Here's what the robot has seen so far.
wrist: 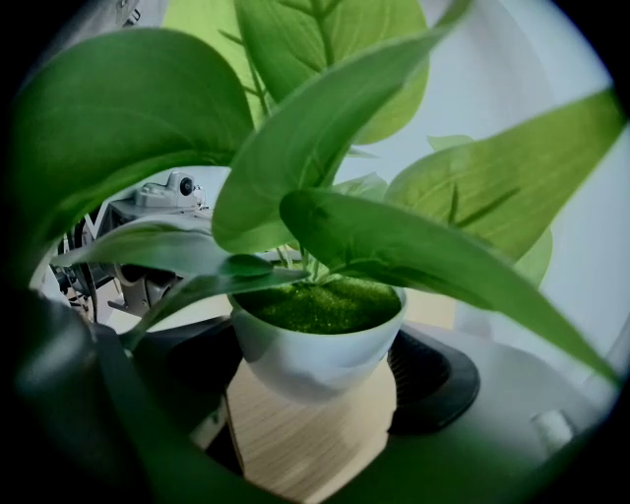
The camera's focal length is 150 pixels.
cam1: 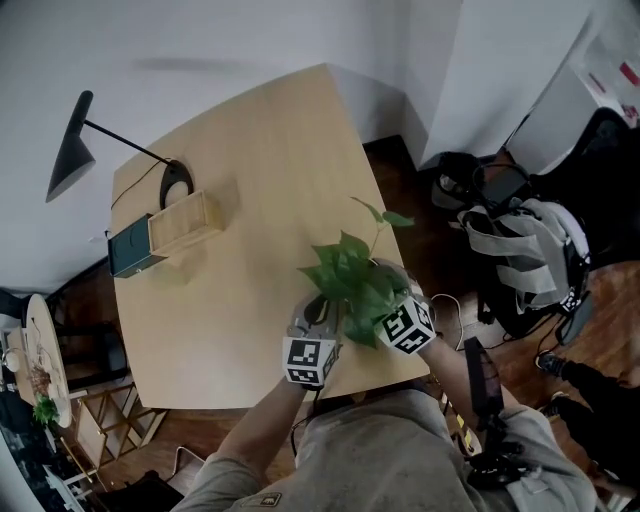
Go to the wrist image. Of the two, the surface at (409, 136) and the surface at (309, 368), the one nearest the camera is the surface at (309, 368).
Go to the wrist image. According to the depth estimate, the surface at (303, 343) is 2.1 inches from the camera.
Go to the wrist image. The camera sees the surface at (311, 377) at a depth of 2.5 inches.
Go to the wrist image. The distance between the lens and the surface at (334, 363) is 2.4 inches.
